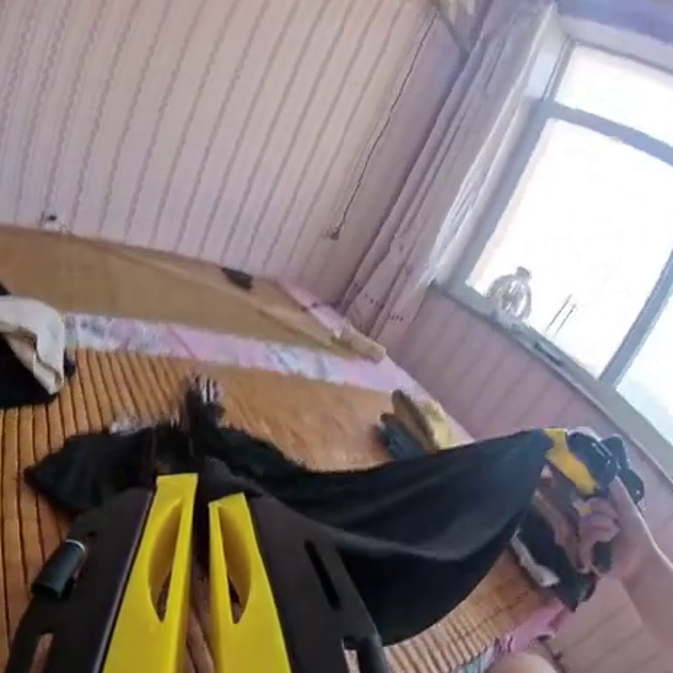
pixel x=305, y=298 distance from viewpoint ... 2.11 m
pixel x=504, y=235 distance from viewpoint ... 2.35 m
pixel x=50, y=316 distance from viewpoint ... 0.67 m
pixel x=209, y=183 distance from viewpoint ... 1.89 m
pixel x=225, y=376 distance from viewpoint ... 0.99 m
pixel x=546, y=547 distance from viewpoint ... 0.85 m
